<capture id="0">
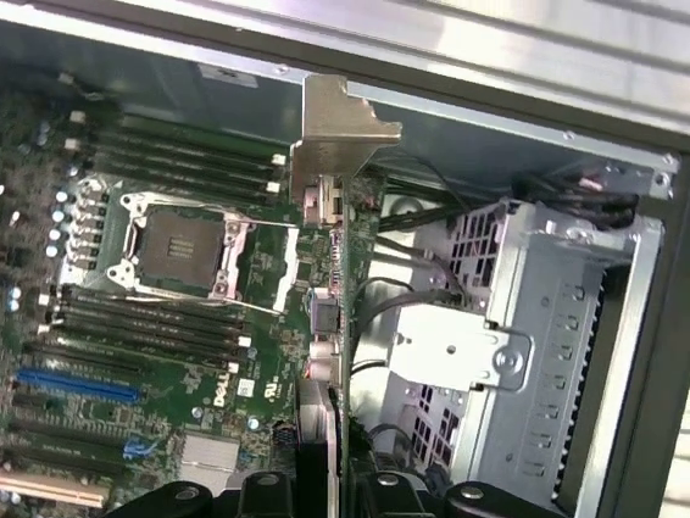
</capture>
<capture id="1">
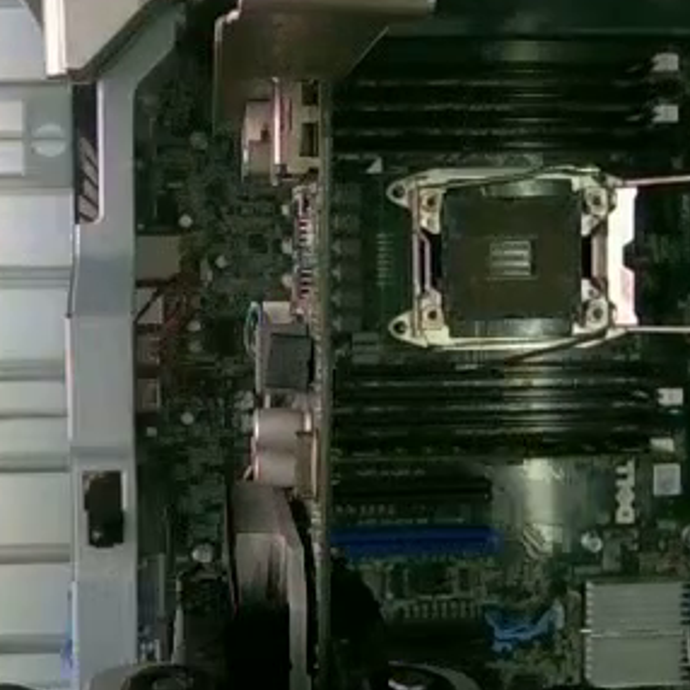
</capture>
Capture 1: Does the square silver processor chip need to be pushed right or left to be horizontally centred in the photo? left
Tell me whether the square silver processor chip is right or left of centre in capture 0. left
